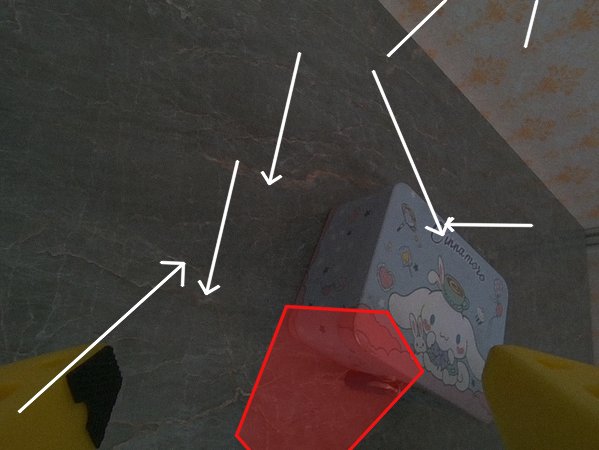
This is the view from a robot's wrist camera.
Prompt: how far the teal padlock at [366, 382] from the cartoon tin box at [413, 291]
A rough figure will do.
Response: 9 cm

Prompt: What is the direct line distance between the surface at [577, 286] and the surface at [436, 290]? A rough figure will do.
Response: 55 cm

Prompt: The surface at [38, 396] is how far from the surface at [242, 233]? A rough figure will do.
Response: 21 cm

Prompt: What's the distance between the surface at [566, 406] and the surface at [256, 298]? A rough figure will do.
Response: 22 cm

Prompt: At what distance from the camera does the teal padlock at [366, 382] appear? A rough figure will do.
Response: 29 cm

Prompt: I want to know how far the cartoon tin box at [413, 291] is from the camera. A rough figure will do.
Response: 26 cm

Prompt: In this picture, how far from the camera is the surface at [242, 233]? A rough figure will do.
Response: 28 cm

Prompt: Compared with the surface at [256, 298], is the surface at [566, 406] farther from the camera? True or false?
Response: false

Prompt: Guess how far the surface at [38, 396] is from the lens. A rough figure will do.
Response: 7 cm

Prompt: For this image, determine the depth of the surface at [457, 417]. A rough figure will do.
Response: 38 cm

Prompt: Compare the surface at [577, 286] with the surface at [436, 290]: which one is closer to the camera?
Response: the surface at [436, 290]

